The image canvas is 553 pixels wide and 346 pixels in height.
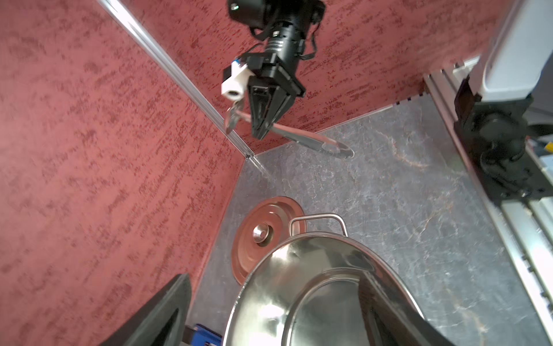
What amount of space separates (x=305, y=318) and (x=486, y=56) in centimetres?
49.7

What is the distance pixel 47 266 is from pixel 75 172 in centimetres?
19.1

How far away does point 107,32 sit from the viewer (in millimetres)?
584

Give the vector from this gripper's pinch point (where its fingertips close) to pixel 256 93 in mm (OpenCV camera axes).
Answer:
(-27, -162, 202)

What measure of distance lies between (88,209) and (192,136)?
1.259 ft

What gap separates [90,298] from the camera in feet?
1.450

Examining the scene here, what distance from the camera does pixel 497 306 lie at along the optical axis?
0.885 ft

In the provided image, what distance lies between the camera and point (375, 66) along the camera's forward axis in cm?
59.4

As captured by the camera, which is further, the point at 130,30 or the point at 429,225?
the point at 130,30

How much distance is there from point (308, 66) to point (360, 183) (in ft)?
1.279

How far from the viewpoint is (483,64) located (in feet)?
0.865

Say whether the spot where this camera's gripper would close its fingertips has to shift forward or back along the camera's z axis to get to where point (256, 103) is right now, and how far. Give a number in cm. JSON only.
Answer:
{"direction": "forward", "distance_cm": 20.6}

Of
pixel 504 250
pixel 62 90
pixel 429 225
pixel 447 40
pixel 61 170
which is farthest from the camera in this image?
pixel 447 40

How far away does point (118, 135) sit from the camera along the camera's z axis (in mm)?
552

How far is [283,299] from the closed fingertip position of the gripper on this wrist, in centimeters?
34.0

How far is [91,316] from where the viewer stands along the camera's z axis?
1.439 ft

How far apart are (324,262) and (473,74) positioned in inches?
14.41

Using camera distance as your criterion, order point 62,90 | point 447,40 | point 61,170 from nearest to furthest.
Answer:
point 61,170 < point 62,90 < point 447,40

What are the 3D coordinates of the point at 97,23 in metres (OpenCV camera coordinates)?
(-0.518, -0.406, 0.567)

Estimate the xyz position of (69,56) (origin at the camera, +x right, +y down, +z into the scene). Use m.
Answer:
(-0.527, -0.276, 0.499)

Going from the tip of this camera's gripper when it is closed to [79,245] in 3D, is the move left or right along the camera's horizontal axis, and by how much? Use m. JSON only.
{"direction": "left", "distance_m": 0.448}

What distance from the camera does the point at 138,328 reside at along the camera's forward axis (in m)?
0.064

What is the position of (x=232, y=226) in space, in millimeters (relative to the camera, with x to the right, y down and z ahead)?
(-151, 186, 698)

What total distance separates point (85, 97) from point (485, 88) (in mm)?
824

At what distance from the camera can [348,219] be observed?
18.36 inches

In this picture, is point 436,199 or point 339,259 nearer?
point 339,259

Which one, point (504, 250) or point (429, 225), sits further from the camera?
point (429, 225)
